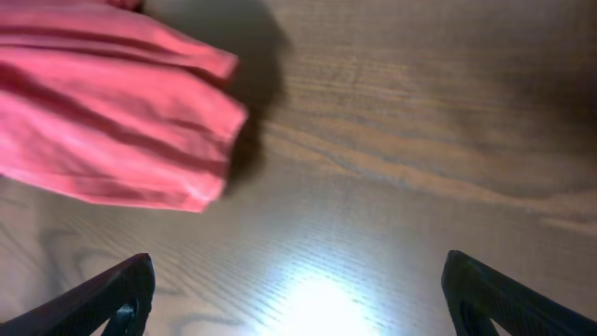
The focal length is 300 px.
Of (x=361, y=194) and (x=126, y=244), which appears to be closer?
(x=361, y=194)

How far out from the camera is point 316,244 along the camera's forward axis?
294 millimetres

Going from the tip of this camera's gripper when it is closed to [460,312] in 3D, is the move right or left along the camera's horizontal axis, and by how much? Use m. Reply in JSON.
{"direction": "right", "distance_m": 0.048}

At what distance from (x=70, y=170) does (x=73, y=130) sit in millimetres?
35

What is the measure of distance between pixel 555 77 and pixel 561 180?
80 millimetres

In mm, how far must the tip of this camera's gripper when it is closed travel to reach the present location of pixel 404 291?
201

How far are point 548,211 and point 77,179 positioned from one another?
38.2cm

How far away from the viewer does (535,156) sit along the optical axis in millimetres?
231

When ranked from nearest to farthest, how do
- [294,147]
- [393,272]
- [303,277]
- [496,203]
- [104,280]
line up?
[104,280]
[496,203]
[393,272]
[303,277]
[294,147]

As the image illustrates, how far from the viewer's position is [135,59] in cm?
27.0

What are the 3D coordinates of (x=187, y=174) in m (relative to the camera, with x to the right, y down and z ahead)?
(-0.094, 0.006, 0.263)

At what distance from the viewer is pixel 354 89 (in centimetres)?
29.8

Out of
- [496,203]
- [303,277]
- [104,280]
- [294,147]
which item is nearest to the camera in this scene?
[104,280]

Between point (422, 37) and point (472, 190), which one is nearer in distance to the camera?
point (472, 190)

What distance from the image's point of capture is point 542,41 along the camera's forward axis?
23.9cm

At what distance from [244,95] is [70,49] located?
0.166m

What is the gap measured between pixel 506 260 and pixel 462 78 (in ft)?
0.499

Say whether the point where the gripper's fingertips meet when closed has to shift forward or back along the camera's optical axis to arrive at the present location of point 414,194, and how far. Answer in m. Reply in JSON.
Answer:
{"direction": "forward", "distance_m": 0.169}

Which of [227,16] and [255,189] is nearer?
[255,189]

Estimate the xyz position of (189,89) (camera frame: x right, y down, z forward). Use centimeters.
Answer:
(-9.5, -6.9, 27.0)

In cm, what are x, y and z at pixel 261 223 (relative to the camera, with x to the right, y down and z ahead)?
(-3.6, 6.0, 32.2)

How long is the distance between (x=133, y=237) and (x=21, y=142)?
186mm

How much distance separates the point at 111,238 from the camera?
416 millimetres

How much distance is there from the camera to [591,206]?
0.215m

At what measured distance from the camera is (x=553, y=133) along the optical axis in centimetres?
22.9

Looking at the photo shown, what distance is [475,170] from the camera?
247 millimetres

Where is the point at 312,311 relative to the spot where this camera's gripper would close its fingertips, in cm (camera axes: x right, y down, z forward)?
(1.6, 10.3, 19.3)
